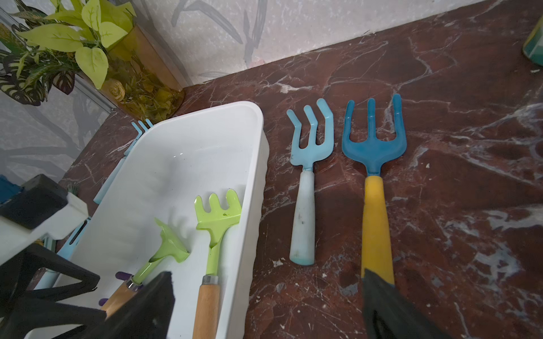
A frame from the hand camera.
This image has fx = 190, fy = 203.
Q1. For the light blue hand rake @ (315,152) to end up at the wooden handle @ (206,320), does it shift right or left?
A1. left

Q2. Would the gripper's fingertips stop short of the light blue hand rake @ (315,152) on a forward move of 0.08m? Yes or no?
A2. yes

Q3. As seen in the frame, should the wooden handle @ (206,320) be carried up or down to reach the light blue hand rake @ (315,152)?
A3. up

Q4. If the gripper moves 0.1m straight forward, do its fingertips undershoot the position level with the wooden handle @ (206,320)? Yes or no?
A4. no

